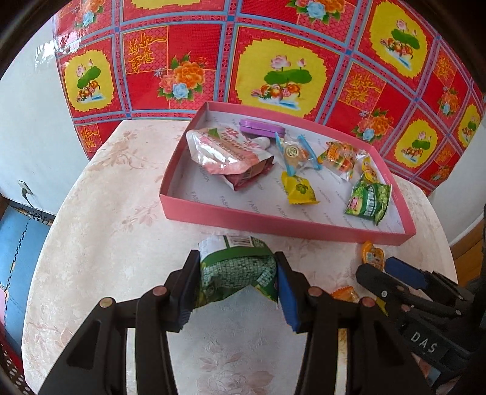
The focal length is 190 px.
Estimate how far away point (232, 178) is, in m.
0.15
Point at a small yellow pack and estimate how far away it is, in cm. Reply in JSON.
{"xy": [299, 191], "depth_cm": 16.6}
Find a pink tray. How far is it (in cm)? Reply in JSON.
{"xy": [179, 206], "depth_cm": 13.1}
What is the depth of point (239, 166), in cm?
14.1
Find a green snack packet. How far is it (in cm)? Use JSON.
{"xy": [233, 262], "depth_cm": 9.4}
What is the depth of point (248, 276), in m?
0.09
